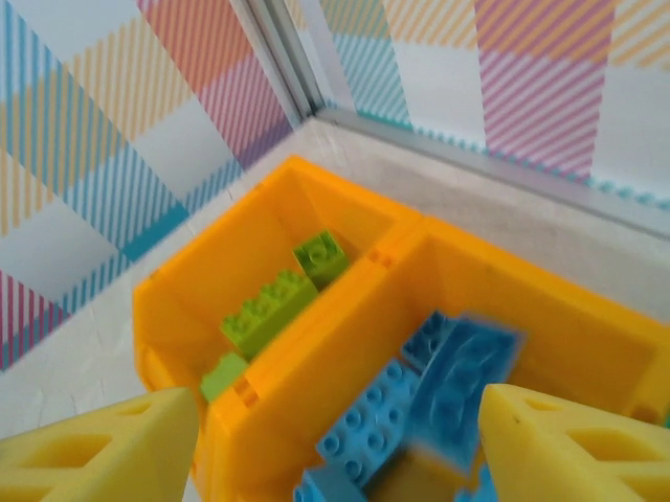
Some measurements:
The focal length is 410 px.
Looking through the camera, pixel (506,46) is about 0.278 metres away.
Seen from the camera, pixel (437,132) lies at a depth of 0.391 metres.
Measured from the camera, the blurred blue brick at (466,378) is 0.181 metres away.
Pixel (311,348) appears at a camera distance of 0.184 metres.
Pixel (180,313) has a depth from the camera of 0.276 metres.
